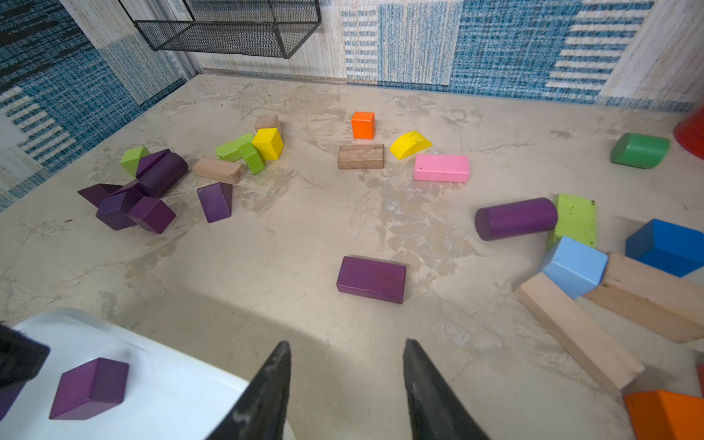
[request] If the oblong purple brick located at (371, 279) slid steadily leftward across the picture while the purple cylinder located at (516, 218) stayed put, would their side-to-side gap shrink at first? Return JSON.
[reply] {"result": "no"}
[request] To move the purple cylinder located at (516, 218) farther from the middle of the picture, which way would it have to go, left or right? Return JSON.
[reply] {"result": "right"}
